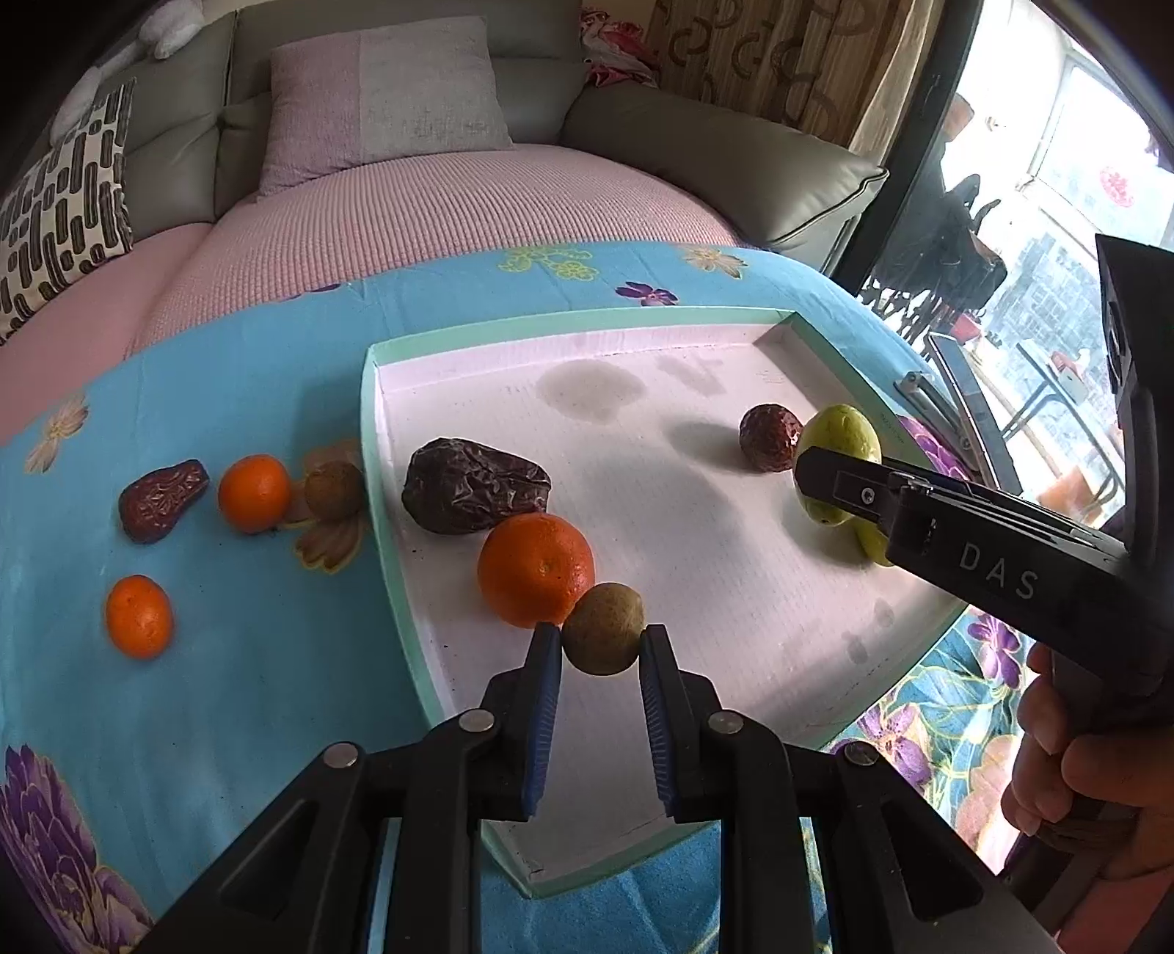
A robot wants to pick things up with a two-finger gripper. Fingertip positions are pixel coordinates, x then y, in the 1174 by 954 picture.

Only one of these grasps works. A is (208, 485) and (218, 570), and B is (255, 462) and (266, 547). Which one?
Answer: B

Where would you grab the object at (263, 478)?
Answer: [[210, 577], [311, 437]]

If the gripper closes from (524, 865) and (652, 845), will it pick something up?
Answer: No

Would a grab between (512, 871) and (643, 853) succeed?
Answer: No

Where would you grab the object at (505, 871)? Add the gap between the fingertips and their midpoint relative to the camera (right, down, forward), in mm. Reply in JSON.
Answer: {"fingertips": [[584, 815], [587, 906]], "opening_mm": 33, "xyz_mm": [-3, 108, 111]}

